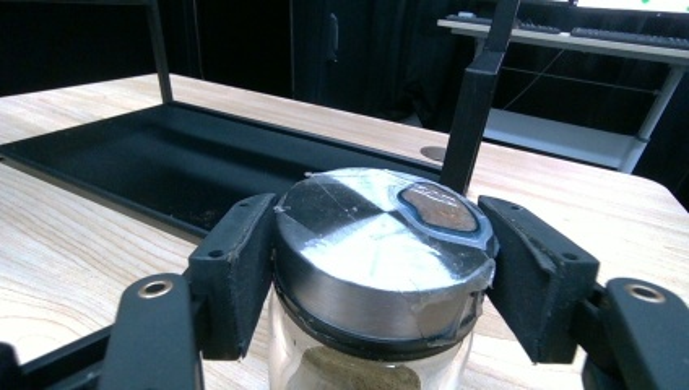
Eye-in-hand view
The point at (x=632, y=155) has a depth from the camera of 126.1 centimeters.
The camera is separated from the point at (x=122, y=98) by 37.7 centimeters.
Of the point at (x=194, y=132) and the point at (x=93, y=96), the one farther from the camera is the point at (x=93, y=96).
Relative to the camera, the point at (x=628, y=95) sits at a depth of 133.1 centimeters.
